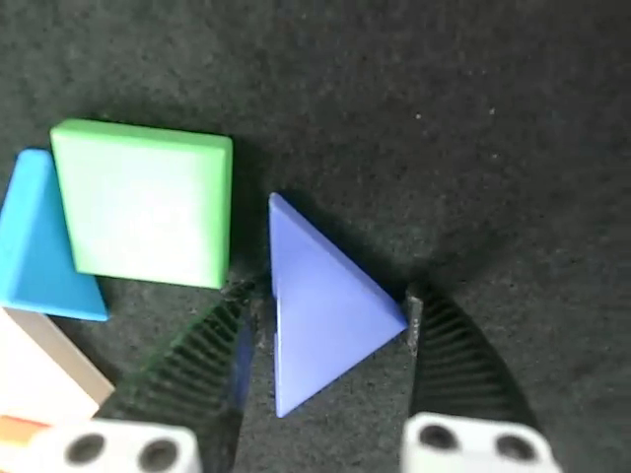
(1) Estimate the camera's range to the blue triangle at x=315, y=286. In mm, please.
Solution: around 108 mm
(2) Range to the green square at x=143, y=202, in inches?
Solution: around 3.8 in
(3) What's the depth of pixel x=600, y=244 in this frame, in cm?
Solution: around 10.4 cm
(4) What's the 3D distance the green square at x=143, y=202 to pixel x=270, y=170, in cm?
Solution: around 2.8 cm
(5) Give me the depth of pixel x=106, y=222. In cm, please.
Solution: around 9.9 cm
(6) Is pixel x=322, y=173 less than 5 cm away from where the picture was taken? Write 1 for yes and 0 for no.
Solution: 0
